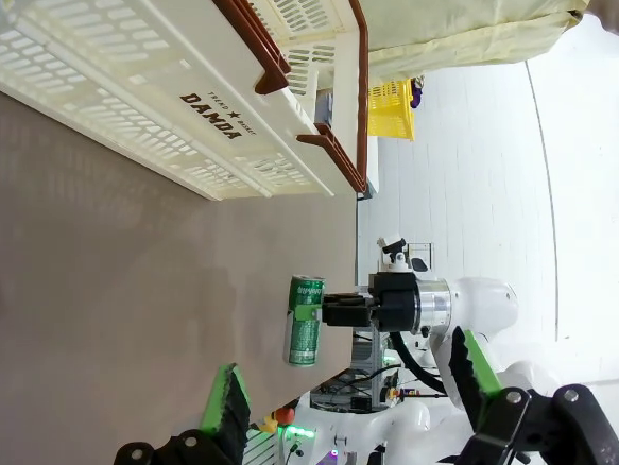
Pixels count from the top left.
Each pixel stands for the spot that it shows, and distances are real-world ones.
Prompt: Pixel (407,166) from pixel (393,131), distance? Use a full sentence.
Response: The straight-line distance between pixel (407,166) and pixel (393,131) is 324.8 cm.

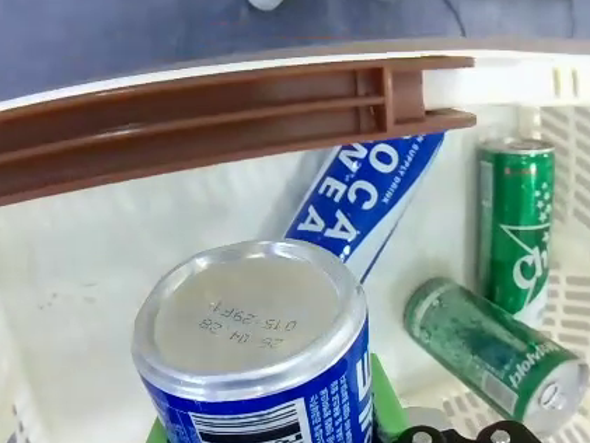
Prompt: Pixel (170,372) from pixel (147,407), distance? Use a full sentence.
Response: The straight-line distance between pixel (170,372) and pixel (147,407) is 23.1 cm.

